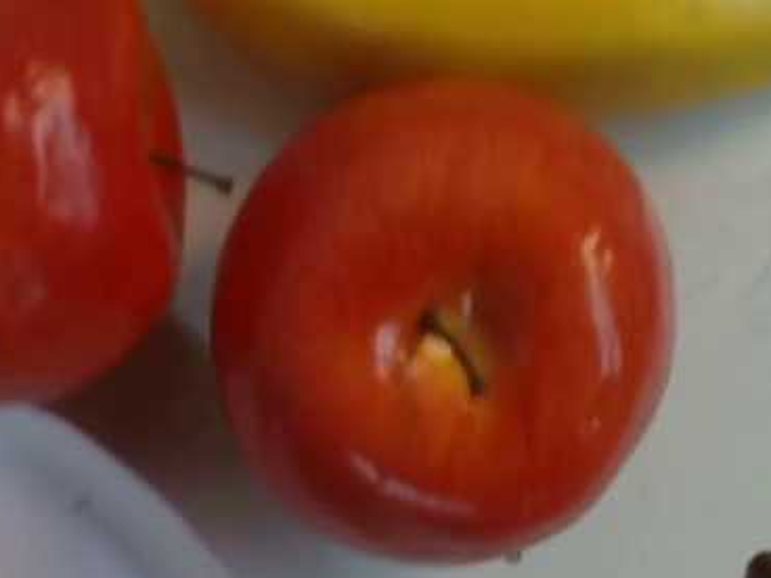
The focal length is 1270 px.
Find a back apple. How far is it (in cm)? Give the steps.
Location: (441, 315)
Endpoints: (443, 82), (443, 560)
Apparent size = 560 - 82 = 478 px
Real size ≈ 7.8 cm
Distance = focal length × real size / apparent size = 1270 × 7.8 / 478 = 20.7 cm
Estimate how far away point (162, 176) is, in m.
0.207
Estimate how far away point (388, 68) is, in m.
0.235
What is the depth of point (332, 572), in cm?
26.5
